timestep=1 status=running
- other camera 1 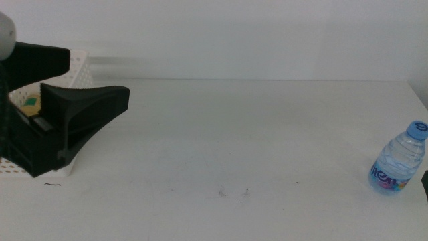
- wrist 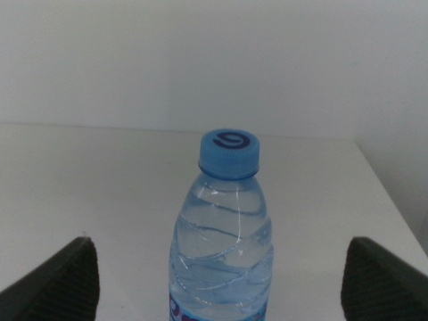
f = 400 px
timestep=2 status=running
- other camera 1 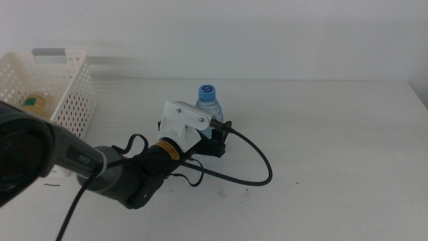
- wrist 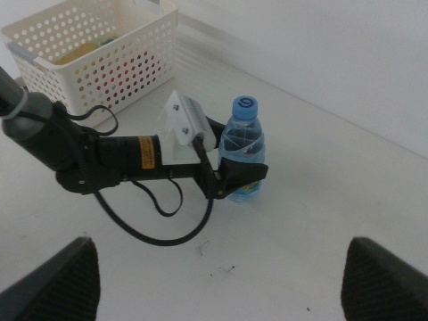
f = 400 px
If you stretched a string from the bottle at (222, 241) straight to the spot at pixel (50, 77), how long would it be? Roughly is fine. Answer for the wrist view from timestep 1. approx. 45 centimeters
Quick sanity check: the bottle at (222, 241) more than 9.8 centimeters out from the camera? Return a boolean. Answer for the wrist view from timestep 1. true
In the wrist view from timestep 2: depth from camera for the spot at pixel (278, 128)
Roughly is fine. approx. 72 centimeters
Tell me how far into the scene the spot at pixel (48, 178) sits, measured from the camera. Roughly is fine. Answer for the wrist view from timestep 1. approx. 47 centimeters
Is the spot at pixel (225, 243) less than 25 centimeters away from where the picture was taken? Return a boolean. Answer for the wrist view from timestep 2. false
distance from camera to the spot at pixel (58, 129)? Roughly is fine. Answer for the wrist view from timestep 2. approx. 40 centimeters
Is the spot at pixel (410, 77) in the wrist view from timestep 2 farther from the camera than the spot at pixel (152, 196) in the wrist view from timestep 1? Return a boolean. true
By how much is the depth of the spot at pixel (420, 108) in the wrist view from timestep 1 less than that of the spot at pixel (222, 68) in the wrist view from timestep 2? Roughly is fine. 25 centimeters
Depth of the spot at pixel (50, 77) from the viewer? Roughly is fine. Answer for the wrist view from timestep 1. approx. 57 centimeters
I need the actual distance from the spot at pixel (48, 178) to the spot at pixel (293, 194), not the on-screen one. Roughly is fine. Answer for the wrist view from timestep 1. approx. 29 centimeters
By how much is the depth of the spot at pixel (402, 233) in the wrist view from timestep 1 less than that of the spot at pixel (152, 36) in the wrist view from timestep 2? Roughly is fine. 25 centimeters
